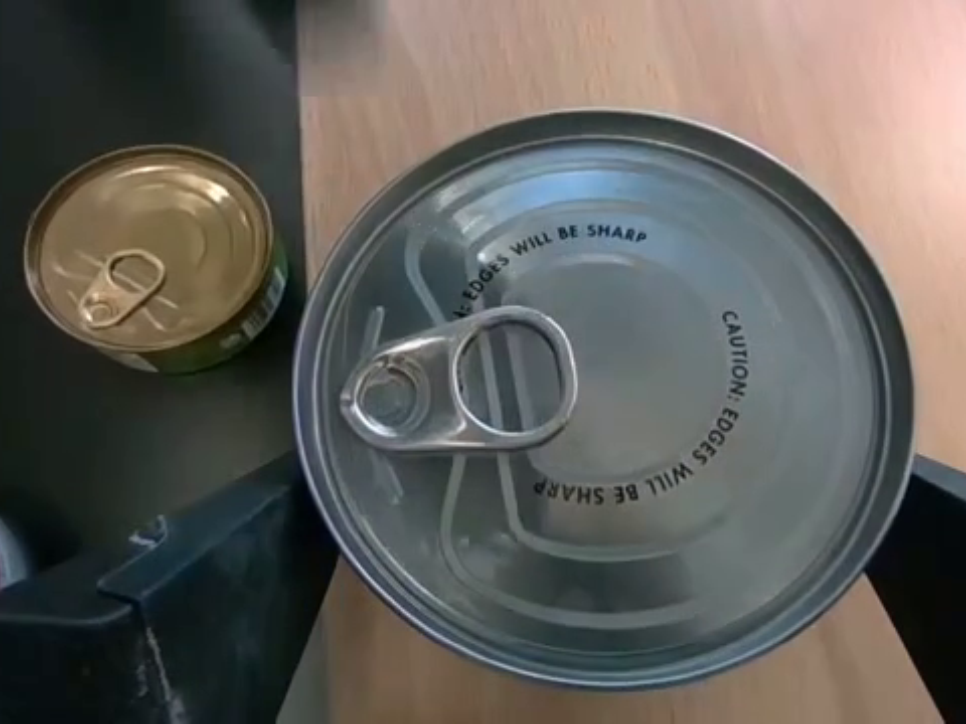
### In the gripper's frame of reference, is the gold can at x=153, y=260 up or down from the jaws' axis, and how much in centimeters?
up by 0.6

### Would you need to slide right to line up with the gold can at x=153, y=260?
No

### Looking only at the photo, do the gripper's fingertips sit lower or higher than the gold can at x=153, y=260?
Lower

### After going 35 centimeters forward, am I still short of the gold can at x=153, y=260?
No

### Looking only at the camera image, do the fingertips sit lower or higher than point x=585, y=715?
Higher

